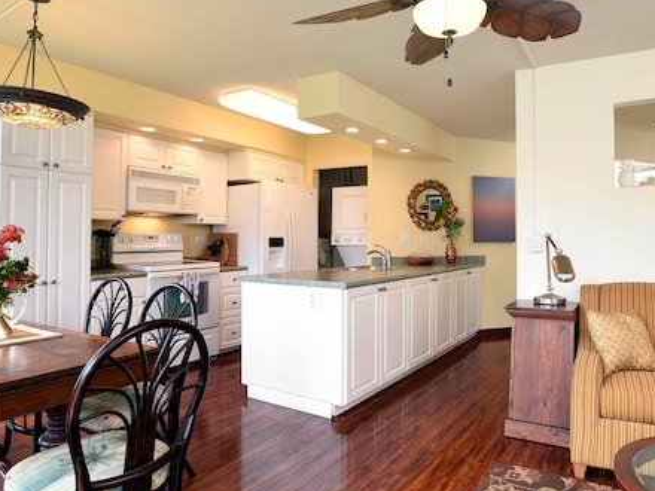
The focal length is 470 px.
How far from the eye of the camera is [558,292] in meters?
3.20

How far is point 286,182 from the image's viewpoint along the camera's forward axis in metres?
5.57

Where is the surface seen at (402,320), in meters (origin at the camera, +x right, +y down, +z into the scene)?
(0.62, 0.61, 3.79)

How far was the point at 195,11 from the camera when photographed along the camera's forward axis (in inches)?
104

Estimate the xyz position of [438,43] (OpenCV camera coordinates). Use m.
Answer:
(0.50, -0.91, 2.05)

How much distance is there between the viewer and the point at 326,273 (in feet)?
12.5

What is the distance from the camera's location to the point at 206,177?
5.08 meters

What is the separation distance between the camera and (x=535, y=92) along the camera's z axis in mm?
3300

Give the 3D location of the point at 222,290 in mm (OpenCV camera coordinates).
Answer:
(-1026, 448, 4818)

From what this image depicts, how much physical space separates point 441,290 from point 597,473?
2.29m

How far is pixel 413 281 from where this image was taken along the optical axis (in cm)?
390

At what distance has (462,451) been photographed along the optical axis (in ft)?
8.55

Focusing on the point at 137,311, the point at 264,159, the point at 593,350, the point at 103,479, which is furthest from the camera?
the point at 264,159

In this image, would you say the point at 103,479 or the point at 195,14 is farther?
the point at 195,14

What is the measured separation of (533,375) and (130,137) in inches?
152

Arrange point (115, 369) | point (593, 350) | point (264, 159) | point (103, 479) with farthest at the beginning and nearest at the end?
point (264, 159), point (593, 350), point (115, 369), point (103, 479)

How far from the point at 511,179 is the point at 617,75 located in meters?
2.90

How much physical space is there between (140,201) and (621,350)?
3963 mm

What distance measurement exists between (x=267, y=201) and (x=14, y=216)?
7.42 feet

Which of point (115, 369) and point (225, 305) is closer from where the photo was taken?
point (115, 369)

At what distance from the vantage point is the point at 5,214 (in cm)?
328

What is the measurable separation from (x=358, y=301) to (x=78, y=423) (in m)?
2.01
